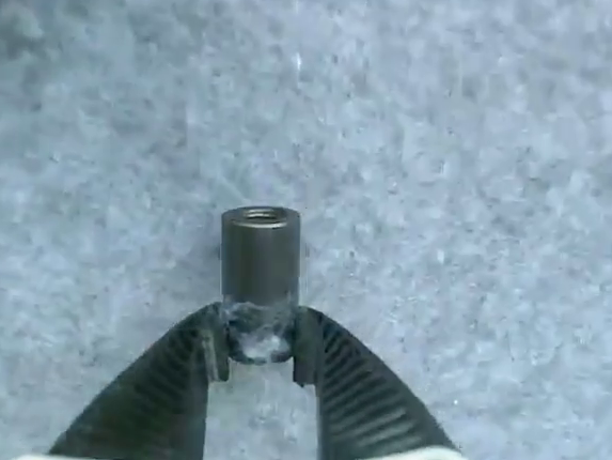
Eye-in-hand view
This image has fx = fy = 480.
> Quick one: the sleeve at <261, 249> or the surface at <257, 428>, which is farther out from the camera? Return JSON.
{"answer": "surface at <257, 428>"}
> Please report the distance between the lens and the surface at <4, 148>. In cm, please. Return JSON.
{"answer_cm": 11.5}
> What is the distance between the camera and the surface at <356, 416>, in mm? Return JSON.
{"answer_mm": 88}
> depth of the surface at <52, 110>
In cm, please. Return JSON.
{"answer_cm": 11.4}
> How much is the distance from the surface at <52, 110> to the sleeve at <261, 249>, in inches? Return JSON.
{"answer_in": 2.4}
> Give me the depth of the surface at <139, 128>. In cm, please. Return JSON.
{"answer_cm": 11.6}
